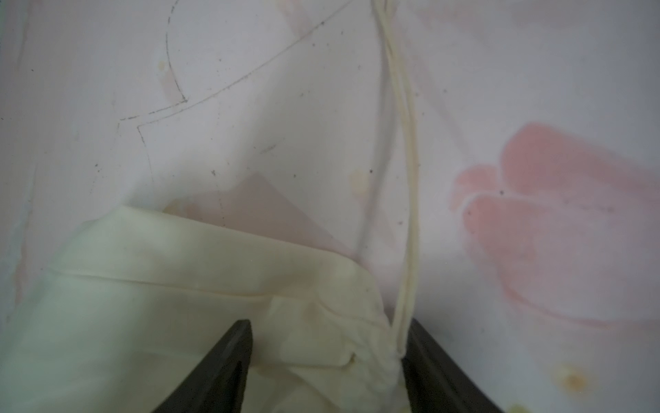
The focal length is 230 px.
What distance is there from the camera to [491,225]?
0.089 metres

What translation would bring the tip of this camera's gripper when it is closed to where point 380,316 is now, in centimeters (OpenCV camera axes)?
(2.3, -0.5, 0.2)

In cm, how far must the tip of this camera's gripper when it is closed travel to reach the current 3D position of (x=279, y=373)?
2.8

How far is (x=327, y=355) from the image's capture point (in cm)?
9.6

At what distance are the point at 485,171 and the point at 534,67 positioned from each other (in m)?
0.036

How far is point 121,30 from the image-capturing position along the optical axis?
0.182 m

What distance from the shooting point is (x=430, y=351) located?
0.075 metres

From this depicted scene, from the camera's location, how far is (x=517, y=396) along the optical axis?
8.8cm

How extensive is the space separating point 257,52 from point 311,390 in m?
0.158

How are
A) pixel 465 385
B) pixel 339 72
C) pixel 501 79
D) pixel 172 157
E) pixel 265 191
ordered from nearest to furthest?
1. pixel 465 385
2. pixel 501 79
3. pixel 339 72
4. pixel 265 191
5. pixel 172 157

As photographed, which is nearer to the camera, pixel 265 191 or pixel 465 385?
pixel 465 385

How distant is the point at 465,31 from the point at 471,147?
0.136 feet

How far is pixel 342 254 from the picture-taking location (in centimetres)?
11.4

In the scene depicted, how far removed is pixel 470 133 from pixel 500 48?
3.0cm

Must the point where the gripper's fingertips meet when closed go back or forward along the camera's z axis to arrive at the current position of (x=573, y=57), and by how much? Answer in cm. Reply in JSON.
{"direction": "back", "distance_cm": 1.8}

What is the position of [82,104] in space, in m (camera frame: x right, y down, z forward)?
(-0.223, -0.083, 0.213)

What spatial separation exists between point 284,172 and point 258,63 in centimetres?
6.0

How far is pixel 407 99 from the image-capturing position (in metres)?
0.099

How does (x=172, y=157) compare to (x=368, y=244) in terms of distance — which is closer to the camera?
(x=368, y=244)

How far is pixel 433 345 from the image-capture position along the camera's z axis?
7.8 cm

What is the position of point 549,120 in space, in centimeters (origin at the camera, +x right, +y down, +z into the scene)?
(7.8, -2.6, 8.1)

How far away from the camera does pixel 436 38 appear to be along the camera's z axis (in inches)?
3.69

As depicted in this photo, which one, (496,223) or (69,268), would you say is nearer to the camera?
(496,223)

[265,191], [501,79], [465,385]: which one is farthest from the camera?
[265,191]

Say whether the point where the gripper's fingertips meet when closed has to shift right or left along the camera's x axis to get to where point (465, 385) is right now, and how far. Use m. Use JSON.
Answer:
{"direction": "right", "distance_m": 0.038}

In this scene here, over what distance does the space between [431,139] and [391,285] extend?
6.2cm

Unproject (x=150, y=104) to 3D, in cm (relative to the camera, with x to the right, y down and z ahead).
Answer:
(-13.0, -6.7, 17.2)
